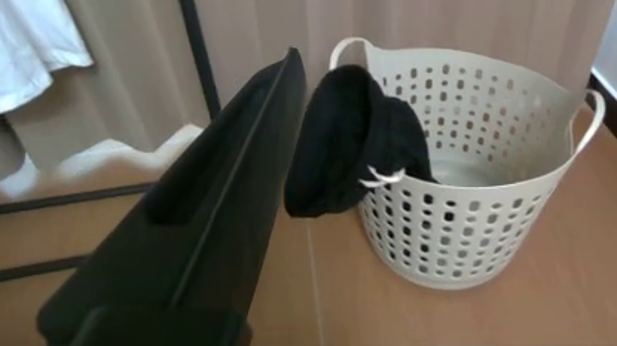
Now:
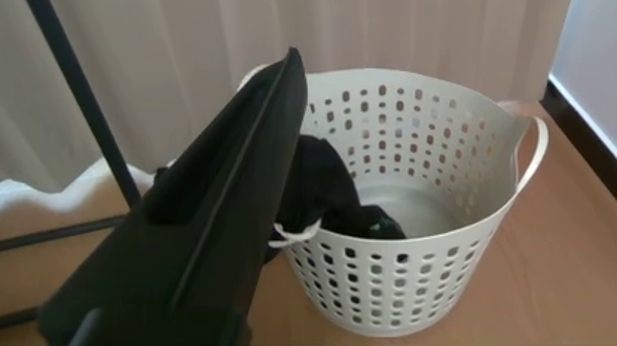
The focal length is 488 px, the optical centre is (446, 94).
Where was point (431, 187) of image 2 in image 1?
[484, 163]
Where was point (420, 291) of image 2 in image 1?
[483, 242]
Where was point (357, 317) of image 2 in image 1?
[423, 266]
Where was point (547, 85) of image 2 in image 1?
[590, 77]
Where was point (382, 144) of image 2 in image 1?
[441, 120]
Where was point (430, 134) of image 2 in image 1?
[486, 112]
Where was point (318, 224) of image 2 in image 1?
[403, 172]
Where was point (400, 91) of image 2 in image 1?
[462, 70]
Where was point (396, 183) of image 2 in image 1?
[451, 158]
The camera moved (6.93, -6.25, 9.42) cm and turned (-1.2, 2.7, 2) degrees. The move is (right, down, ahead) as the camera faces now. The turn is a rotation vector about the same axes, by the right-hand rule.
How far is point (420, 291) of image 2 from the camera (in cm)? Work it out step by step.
Same point in image 1: (483, 242)
Lens distortion: small
Without the rotation = (483, 242) rotated by (1.2, -2.7, -2) degrees = (465, 230)
Shift in y = 230 − 291 = -61 px
Pixels from centre = 230 − 94 = 136 px
Depth = (focal length × move down − pixels from centre × move ahead) / shift = (488 × (-6.25) − 136 × 9.42) / (-61) = (-3050 − 1281.12) / (-61) = -4331.12 / (-61) = 71.0 cm
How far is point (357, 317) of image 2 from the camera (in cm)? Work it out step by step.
Same point in image 1: (423, 266)
Lens distortion: small
Without the rotation = (423, 266) rotated by (1.2, -2.7, -2) degrees = (406, 256)
Shift in y = 256 − 317 = -61 px
Pixels from centre = 256 − 94 = 162 px
Depth = (focal length × move down − pixels from centre × move ahead) / shift = (488 × (-6.25) − 162 × 9.42) / (-61) = (-3050 − 1526.04) / (-61) = -4576.04 / (-61) = 75.0 cm
